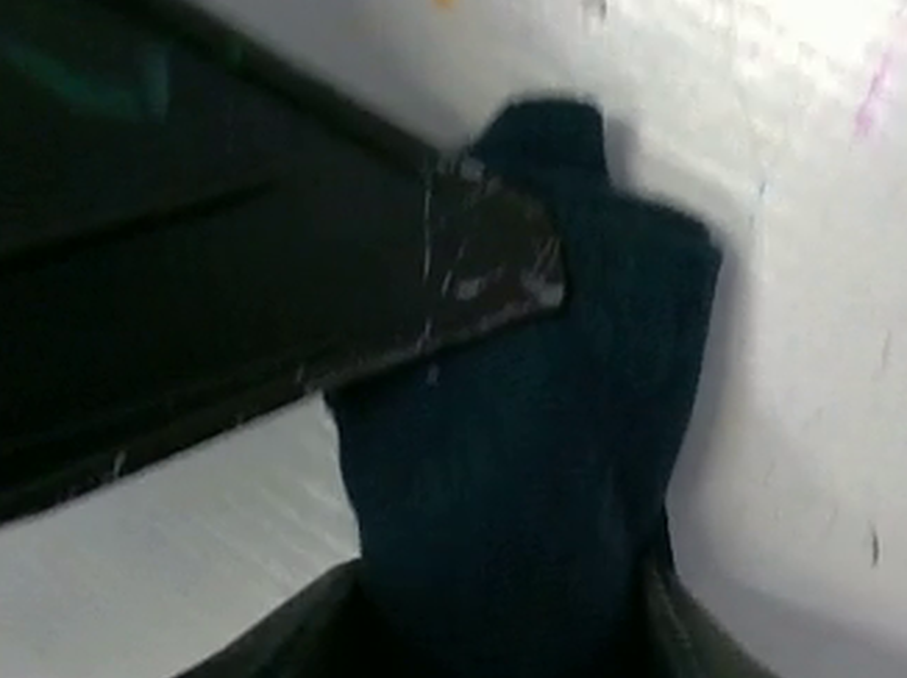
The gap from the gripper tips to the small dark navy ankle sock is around 27 mm.
